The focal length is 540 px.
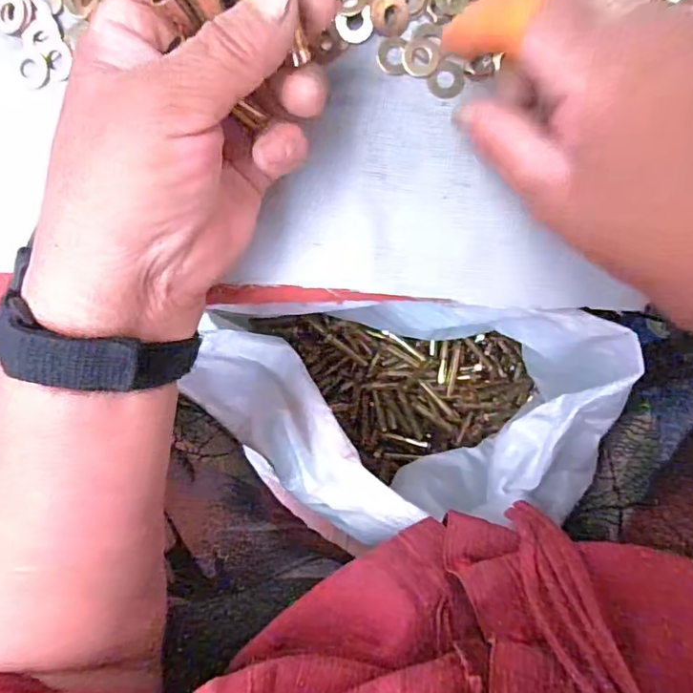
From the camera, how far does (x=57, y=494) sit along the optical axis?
0.211 metres

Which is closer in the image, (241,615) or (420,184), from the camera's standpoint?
(420,184)

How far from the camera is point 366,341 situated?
557mm

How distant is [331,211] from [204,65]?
0.096m

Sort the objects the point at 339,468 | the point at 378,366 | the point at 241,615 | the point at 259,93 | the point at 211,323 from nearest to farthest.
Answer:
the point at 259,93 < the point at 241,615 < the point at 339,468 < the point at 211,323 < the point at 378,366

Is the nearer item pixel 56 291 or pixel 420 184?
pixel 56 291

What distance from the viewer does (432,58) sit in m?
0.235

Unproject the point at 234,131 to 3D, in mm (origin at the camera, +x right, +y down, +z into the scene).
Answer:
(-43, -82, 203)

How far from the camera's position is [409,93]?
9.43 inches

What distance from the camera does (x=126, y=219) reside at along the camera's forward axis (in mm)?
169

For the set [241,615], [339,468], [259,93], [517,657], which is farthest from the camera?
[339,468]

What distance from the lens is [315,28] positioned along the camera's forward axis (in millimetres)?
185

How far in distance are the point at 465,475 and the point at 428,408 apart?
104mm

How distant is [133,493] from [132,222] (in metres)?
0.118

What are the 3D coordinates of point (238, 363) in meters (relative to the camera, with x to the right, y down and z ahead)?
(-0.089, 0.013, 0.450)

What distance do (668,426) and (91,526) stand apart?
0.336 meters

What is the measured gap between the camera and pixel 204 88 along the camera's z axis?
0.538ft

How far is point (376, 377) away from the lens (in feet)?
1.886

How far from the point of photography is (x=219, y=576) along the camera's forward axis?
1.085 feet

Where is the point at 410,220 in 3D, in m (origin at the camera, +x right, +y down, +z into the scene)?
(0.030, -0.059, 0.249)

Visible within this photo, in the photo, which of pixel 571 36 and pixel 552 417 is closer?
pixel 571 36

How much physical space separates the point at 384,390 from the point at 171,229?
1.383 ft

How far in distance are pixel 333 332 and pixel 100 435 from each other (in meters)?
0.365
